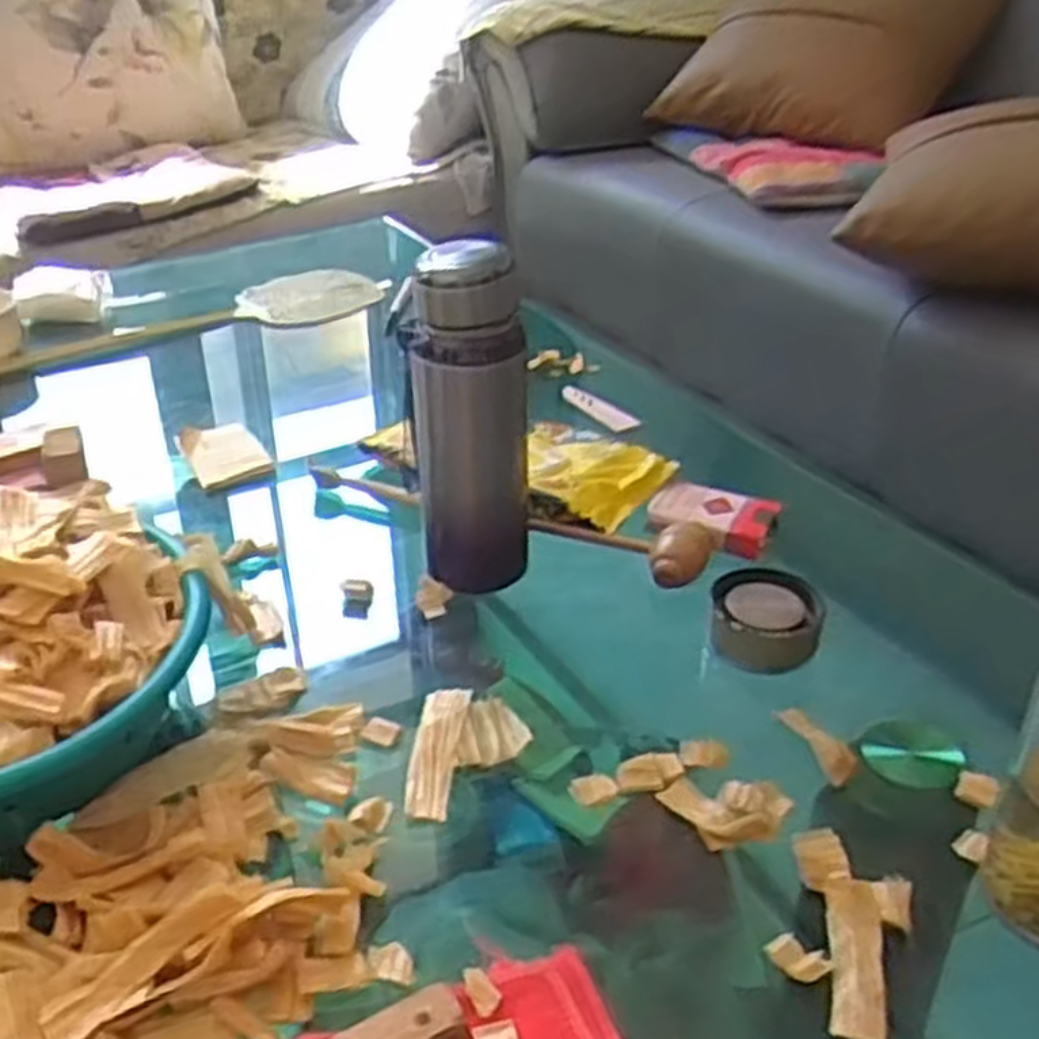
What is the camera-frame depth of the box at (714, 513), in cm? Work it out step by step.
Edges: (649, 500), (771, 534)
Physical size parallel to the image plane: about 9.1 cm
Size in pixels = sqrt((771 - 649)^2 + (534 - 500)^2) = 127 px
Focal length: about 1080 px
Distance from the camera = focal length * physical size / size in pixels = 1080 * 9.1 / 127 = 77.4 cm
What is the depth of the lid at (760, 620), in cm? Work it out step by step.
Edges: (710, 619), (824, 619)
Physical size parallel to the image plane: about 7.1 cm
Size in pixels = 824 - 710 = 114 px
Distance from the camera = focal length * physical size / size in pixels = 1080 * 7.1 / 114 = 67.3 cm
